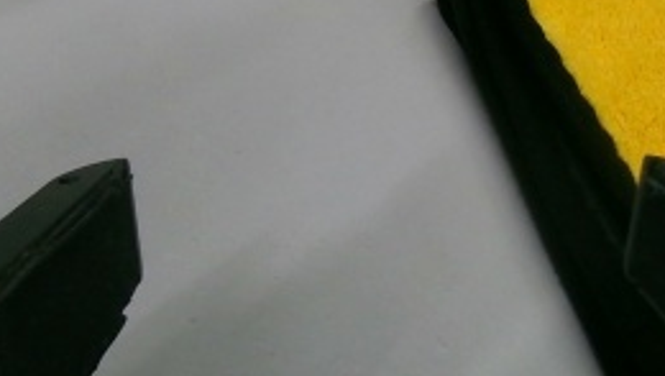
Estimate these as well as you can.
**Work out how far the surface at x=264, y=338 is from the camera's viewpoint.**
around 12.7 cm

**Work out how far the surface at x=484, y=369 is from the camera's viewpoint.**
around 13.0 cm

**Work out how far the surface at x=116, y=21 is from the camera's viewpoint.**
around 16.8 cm

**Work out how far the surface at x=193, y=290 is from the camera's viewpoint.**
around 13.1 cm

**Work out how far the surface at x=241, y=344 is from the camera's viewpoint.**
around 12.6 cm

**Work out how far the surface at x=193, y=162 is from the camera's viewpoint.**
around 14.7 cm

